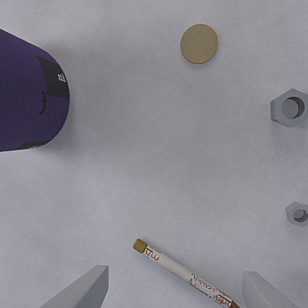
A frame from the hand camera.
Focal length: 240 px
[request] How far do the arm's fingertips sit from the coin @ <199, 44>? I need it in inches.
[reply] Approx. 5.7 inches.
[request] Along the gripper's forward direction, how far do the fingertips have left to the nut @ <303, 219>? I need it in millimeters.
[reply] Approx. 11 millimeters.
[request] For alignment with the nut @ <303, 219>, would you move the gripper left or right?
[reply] Right.
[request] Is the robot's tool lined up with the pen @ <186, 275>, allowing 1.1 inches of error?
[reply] Yep.
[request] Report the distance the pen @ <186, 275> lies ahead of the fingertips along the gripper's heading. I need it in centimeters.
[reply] Approx. 2.1 centimeters.
